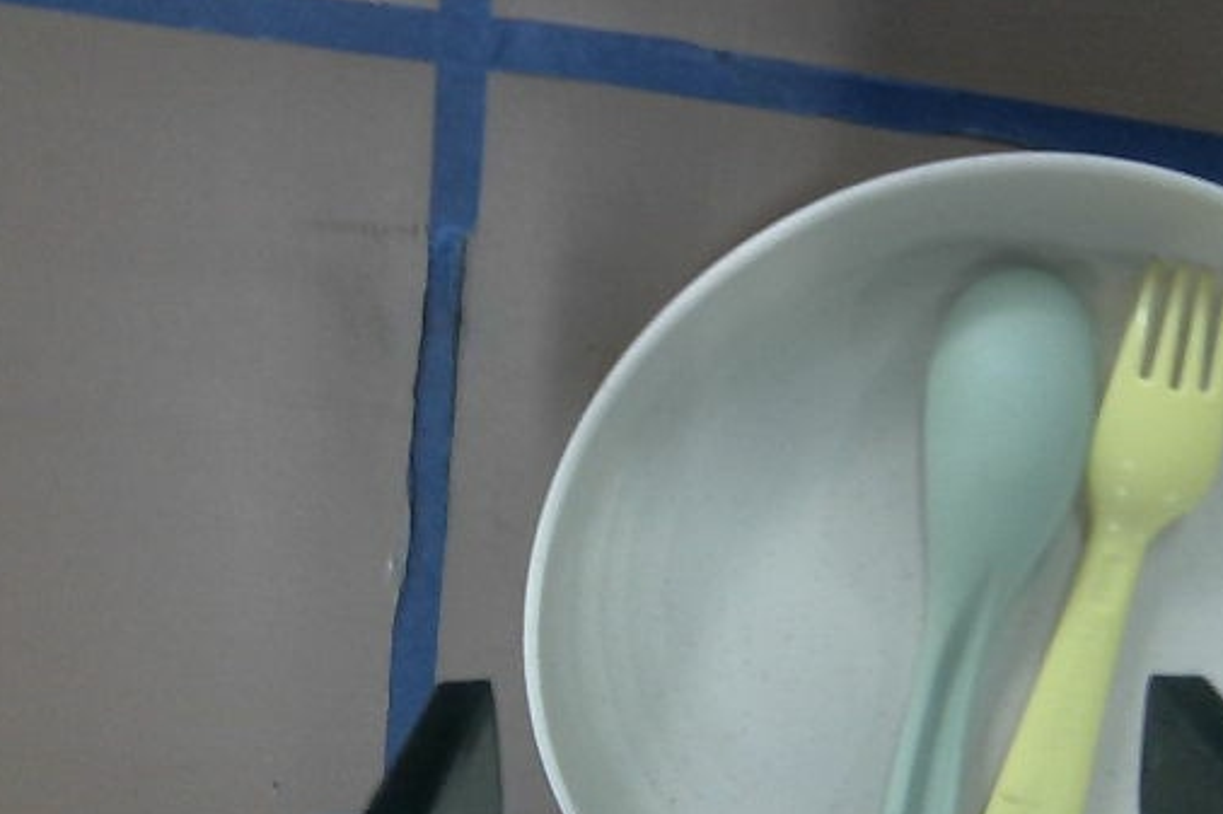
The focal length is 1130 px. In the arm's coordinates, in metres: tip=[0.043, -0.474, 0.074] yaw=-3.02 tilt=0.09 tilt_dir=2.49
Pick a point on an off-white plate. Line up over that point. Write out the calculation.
Off-white plate: at (726, 600)
Where the gripper would land: (771, 495)
Error right in the image ≈ -0.010 m
Error up in the image ≈ -0.024 m
Image right, in the arm's axes = (cos(yaw), sin(yaw)) = (cos(-3.02), sin(-3.02)) = (-0.993, -0.121)
Image up, in the arm's axes = (-sin(yaw), cos(yaw)) = (0.121, -0.993)
Move = error right × image right + error up × image up = -0.010 × (-0.993, -0.121) + (-0.024) × (0.121, -0.993) = (0.007, 0.025) m
New position = tip + move = (0.043, -0.474) + (0.007, 0.025) = (0.050, -0.449) m
Distance to move = √(0.007² + 0.025²) = 0.026 m
Lined up to begin with (within 0.02 m)? 0.026 ≥ 0.02, so no
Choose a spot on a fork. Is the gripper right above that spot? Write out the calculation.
Fork: at (1161, 431)
Where the gripper would land: (771, 495)
Error right in the image ≈ 0.078 m
Error up in the image ≈ 0.019 m
Image right, in the arm's axes = (cos(yaw), sin(yaw)) = (cos(-3.02), sin(-3.02)) = (-0.993, -0.121)
Image up, in the arm's axes = (-sin(yaw), cos(yaw)) = (0.121, -0.993)
Move = error right × image right + error up × image up = 0.078 × (-0.993, -0.121) + 0.019 × (0.121, -0.993) = (-0.075, -0.028) m
New position = tip + move = (0.043, -0.474) + (-0.075, -0.028) = (-0.032, -0.502) m
Distance to move = √((-0.075)² + (-0.028)²) = 0.080 m
Lined up (within 0.02 m)? 0.080 ≥ 0.02, so no
